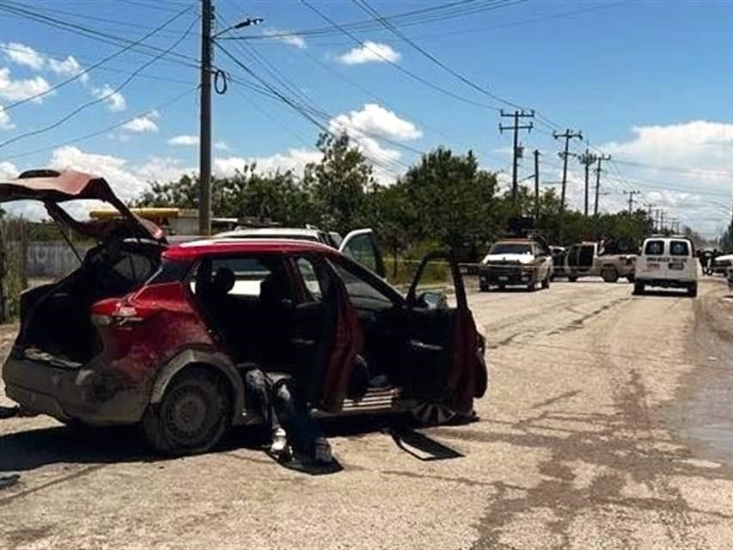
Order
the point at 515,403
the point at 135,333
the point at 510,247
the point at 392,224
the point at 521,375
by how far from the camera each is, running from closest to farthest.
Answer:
1. the point at 135,333
2. the point at 515,403
3. the point at 521,375
4. the point at 510,247
5. the point at 392,224

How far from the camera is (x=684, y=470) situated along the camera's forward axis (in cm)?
778

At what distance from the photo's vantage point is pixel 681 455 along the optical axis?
8340 mm

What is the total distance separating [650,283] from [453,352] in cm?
2967

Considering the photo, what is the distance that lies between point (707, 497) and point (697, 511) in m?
0.46

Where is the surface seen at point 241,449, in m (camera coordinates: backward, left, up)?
(-7.73, 0.94, -1.31)

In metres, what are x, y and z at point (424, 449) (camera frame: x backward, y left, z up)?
(-8.01, -0.46, -1.37)

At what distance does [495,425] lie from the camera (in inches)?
363

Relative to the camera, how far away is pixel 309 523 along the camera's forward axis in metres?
5.84

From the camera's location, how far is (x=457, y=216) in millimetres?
57321

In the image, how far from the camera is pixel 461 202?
57.8 metres

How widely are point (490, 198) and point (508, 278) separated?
28.4m

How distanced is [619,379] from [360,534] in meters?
7.82

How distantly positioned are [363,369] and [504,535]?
8.72ft

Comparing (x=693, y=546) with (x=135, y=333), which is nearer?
(x=693, y=546)

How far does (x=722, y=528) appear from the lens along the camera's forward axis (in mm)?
6224

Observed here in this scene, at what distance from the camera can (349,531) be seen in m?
5.72

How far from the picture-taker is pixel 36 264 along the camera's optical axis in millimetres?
32893

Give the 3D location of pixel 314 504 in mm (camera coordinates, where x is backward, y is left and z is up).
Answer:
(-6267, 315, -1401)

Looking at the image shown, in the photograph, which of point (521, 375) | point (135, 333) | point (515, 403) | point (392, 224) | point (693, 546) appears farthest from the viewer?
point (392, 224)

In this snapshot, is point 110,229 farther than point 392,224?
No

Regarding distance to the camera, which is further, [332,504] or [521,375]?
[521,375]

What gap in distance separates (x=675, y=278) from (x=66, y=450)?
102 feet
